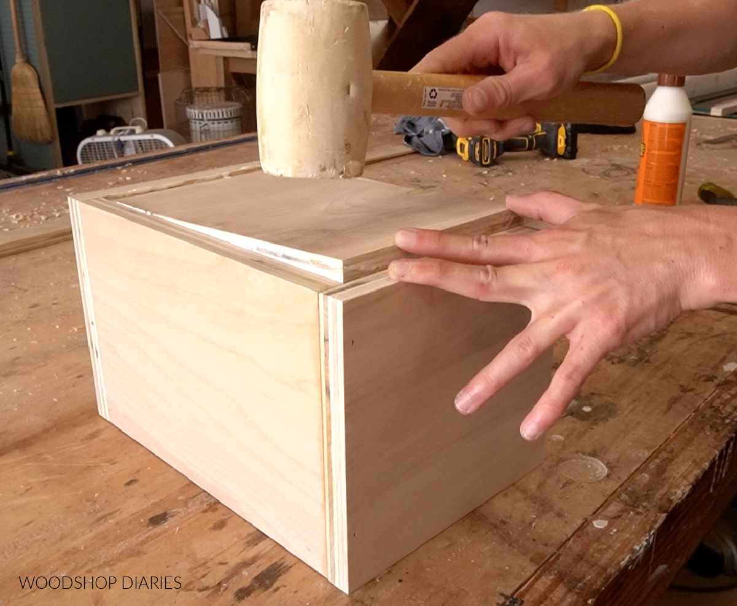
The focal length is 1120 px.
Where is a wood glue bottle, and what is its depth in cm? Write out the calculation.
Location: (664, 143)
Opposite edges: (656, 204), (671, 75)
Size in pixels = sqrt((671 - 656)^2 + (204 - 75)^2) = 130 px
True size ≈ 17.4 cm
Distance from the camera = focal length * true size / size in pixels = 1120 * 17.4 / 130 = 149.9 cm
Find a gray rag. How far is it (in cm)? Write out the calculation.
Location: (426, 134)
Opposite edges: (395, 122), (454, 145)
Size in pixels = sqrt((454 - 395)^2 + (145 - 122)^2) = 63 px
True size ≈ 10.9 cm
Distance from the camera = focal length * true size / size in pixels = 1120 * 10.9 / 63 = 193.8 cm
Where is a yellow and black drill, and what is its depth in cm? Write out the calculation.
Location: (535, 140)
Opposite edges: (456, 150), (576, 137)
Size in pixels = sqrt((576 - 456)^2 + (150 - 137)^2) = 121 px
True size ≈ 20.2 cm
Distance from the camera = focal length * true size / size in pixels = 1120 * 20.2 / 121 = 187.0 cm
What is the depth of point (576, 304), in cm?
102.2
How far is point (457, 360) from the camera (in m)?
1.059
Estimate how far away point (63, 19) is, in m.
2.834
